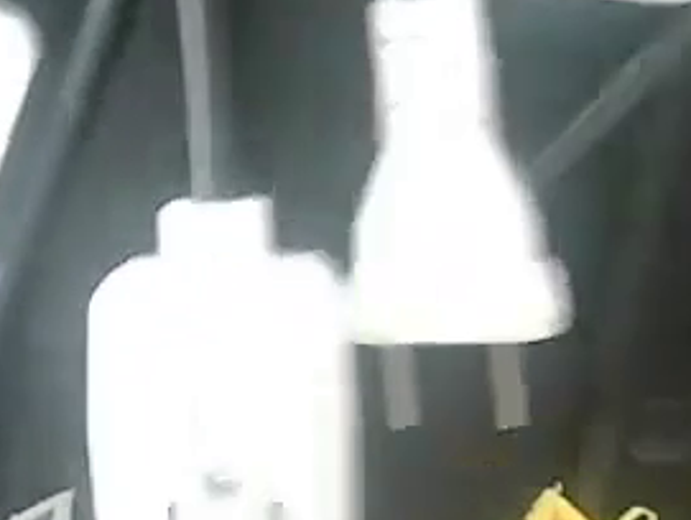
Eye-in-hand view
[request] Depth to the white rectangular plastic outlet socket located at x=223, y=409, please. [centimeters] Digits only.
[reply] 13
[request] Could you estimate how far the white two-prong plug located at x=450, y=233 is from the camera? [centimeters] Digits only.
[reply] 12
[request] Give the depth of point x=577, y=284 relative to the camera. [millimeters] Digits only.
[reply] 145
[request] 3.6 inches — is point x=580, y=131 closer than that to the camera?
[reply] no
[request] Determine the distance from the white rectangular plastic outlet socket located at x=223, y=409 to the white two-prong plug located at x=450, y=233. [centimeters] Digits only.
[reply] 3
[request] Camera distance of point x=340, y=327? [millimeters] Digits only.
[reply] 130
